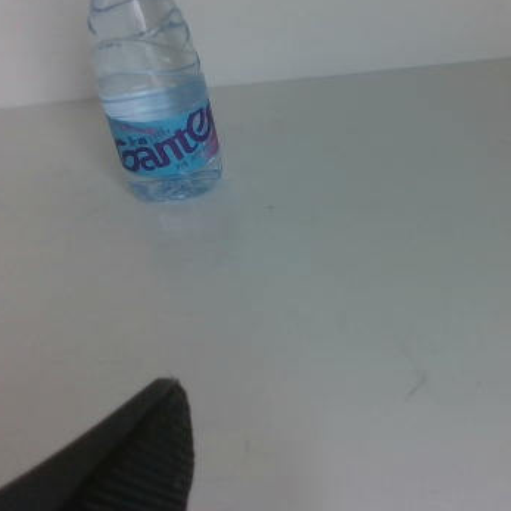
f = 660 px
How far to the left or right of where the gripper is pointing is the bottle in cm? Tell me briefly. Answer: Probably 13.5 cm left.
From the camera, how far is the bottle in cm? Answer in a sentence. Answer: The camera is 40.7 cm from the bottle.
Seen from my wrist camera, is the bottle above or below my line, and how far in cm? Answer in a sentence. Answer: Jog 3.7 cm up.
